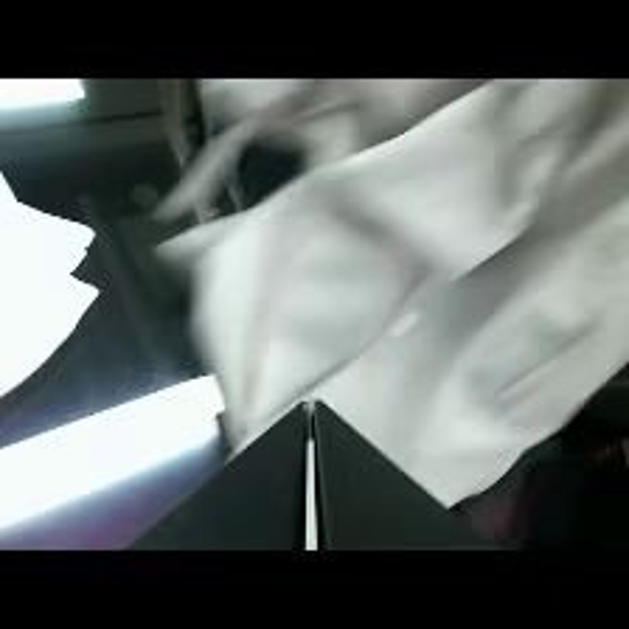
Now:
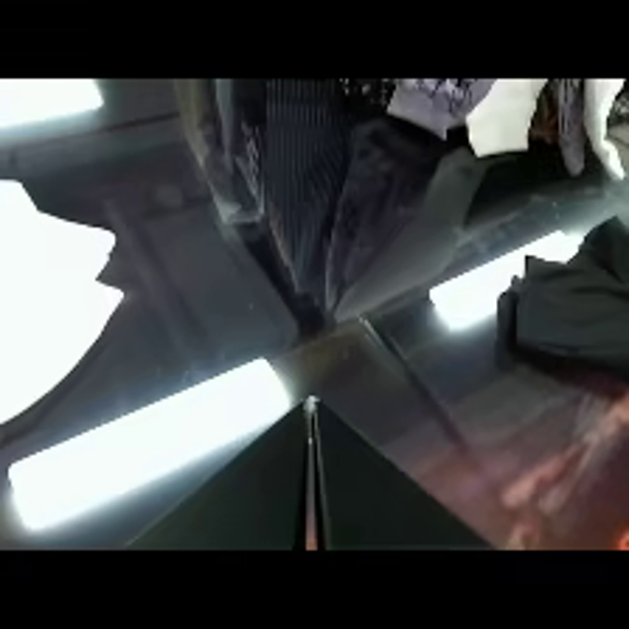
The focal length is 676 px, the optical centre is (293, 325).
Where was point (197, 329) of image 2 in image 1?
[170, 330]
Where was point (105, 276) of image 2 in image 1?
[80, 272]
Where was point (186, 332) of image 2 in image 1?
[159, 333]
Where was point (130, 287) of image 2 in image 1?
[104, 285]
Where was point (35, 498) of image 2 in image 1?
out of view
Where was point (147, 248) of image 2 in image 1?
[122, 245]
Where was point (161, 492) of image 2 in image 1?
[127, 494]
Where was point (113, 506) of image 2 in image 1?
[77, 506]
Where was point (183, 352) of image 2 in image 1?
[155, 352]
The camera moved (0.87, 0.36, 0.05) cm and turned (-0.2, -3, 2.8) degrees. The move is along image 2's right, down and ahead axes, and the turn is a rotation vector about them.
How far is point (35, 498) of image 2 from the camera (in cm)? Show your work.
In image 1: out of view, so can't triangulate
Depth by eye: about 51.9 cm
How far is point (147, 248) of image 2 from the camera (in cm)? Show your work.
In image 1: (122, 245)
Lens distortion: small
With the camera's turn undone = (122, 245) rotated by (0.2, 3, -2.8) degrees = (155, 251)
Shift in x = 155 - 147 = 8 px, too small to triangulate
Depth by eye: about 68.2 cm
